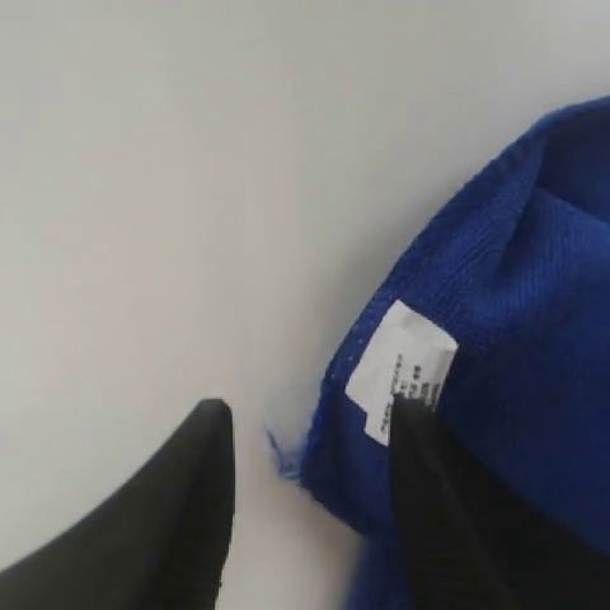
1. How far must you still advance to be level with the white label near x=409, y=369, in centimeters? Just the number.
2.9
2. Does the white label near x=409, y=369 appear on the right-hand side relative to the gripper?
yes
